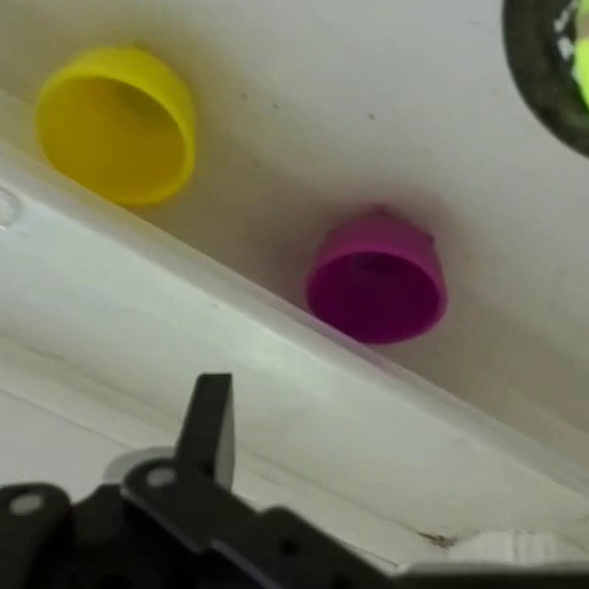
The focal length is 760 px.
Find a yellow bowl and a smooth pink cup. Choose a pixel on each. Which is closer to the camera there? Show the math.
Yellow bowl: at (116, 119), depth ≈ 29.8 cm
Smooth pink cup: at (378, 295), depth ≈ 34.3 cm
Comparison: 29.8 < 34.3
Closer: yellow bowl
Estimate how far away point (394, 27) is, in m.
0.266
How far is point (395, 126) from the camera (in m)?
0.295
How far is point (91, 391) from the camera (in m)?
0.325
